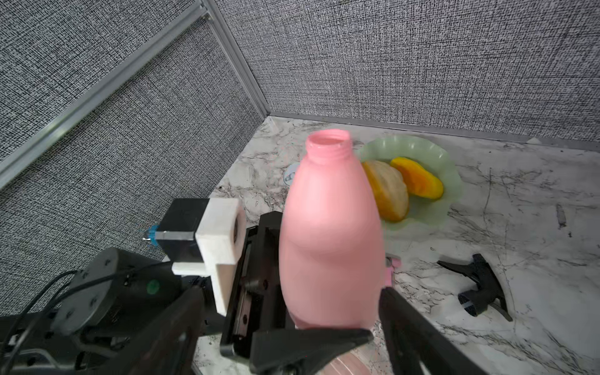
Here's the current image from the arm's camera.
Q1. Is the green wavy plate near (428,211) located on the left relative to the gripper in this image? (Y/N)
A1. N

